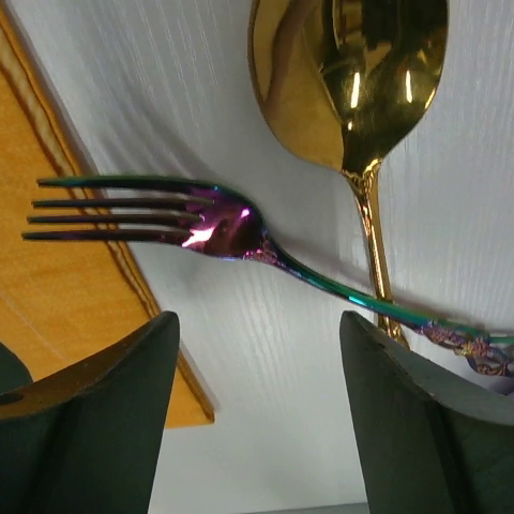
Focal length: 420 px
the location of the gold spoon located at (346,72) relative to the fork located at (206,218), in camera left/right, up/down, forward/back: 4 cm to the right, 3 cm up and 3 cm back
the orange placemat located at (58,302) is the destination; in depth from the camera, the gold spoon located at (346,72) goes farther
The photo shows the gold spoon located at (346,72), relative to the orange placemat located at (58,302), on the right.
